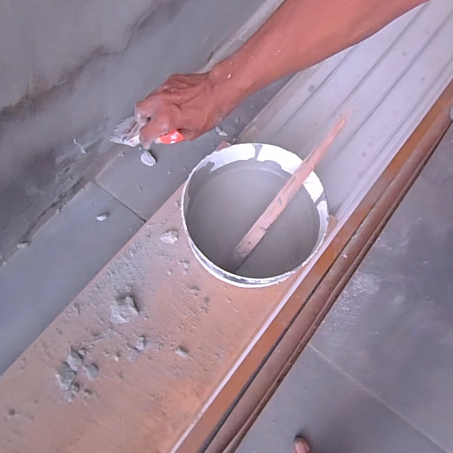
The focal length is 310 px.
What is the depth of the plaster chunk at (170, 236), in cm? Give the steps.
Edges: (159, 237), (178, 237)
Physical span ≈ 2.6 cm
Apparent span = 178 - 159 = 19 px
Distance from the camera = focal length · physical span / apparent span = 310 · 2.6 / 19 = 42.4 cm
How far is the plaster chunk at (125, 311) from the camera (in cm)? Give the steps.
Edges: (124, 296), (124, 323)
Physical span ≈ 3.6 cm
Apparent span = 323 - 296 = 27 px
Distance from the camera = focal length · physical span / apparent span = 310 · 3.6 / 27 = 41.3 cm
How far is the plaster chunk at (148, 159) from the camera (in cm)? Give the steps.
Edges: (143, 151), (153, 165)
Physical span ≈ 3.0 cm
Apparent span = √((153 - 143)² + (165 - 151)²) = 17 px
Distance from the camera = focal length · physical span / apparent span = 310 · 3.0 / 17 = 54.7 cm
